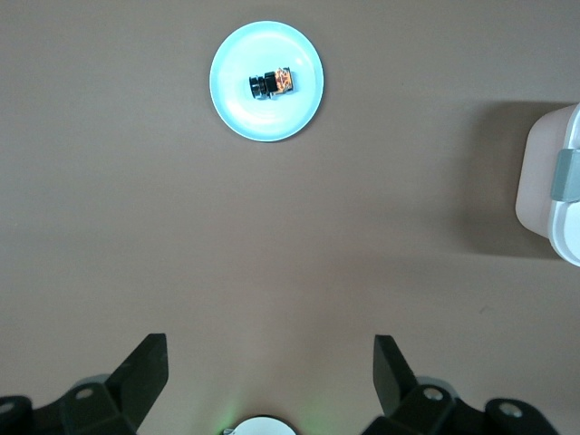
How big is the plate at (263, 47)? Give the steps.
Actual size ≈ 18.6 cm
Edges: (266, 21), (266, 140)
Apparent size = 140 − 21 = 119 px
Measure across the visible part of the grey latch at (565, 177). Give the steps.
Actual size ≈ 6.6 cm
Edges: (565, 149), (565, 201)
Apparent size = 201 − 149 = 52 px
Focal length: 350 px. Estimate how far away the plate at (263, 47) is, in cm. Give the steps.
Distance from the camera = focal length × actual size / apparent size = 350 × 18.6 / 119 = 54.7 cm
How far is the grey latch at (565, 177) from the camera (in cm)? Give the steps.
Distance from the camera = focal length × actual size / apparent size = 350 × 6.6 / 52 = 44.4 cm
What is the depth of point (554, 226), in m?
0.454
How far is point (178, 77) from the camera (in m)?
0.588
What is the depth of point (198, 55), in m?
0.579
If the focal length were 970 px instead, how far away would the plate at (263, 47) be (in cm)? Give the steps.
Distance from the camera = focal length × actual size / apparent size = 970 × 18.6 / 119 = 151.6 cm
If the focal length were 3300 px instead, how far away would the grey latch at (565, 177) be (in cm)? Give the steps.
Distance from the camera = focal length × actual size / apparent size = 3300 × 6.6 / 52 = 418.8 cm
